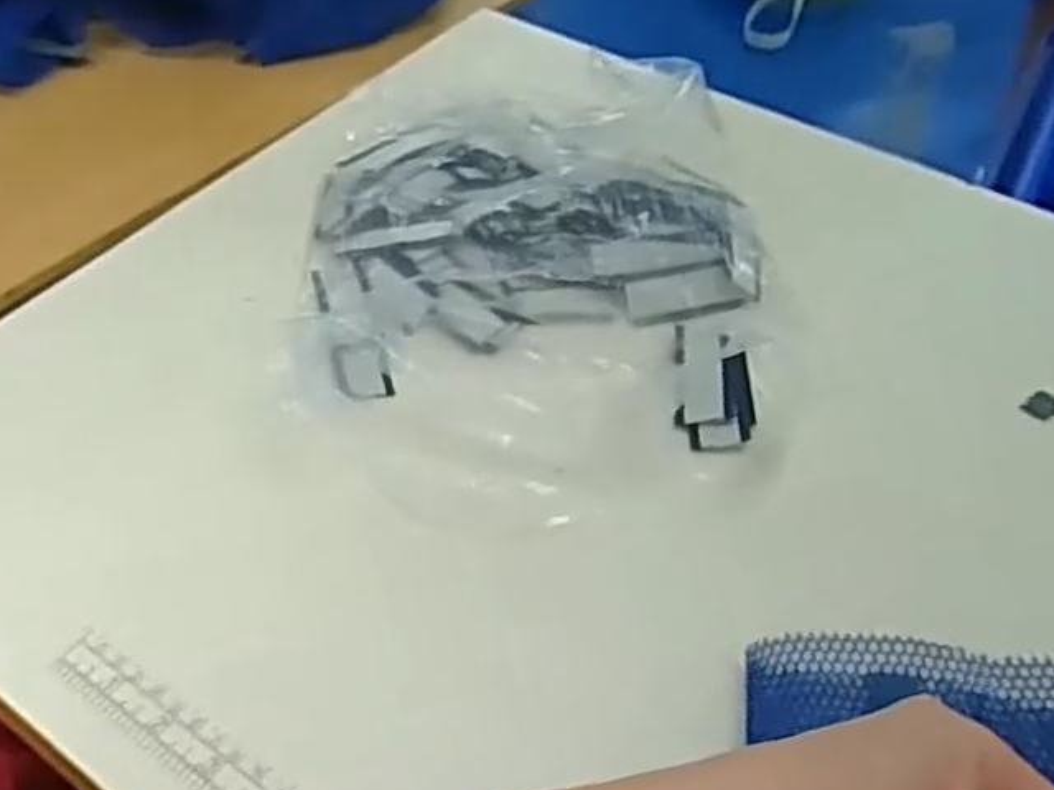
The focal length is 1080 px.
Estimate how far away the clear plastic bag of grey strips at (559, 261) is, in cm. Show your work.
Edge pixels: (304, 288), (765, 288)
Real size ≈ 22.3 cm
Size in the image = 765 - 304 = 461 px
Depth = focal length · real size / size in the image = 1080 · 22.3 / 461 = 52.2 cm
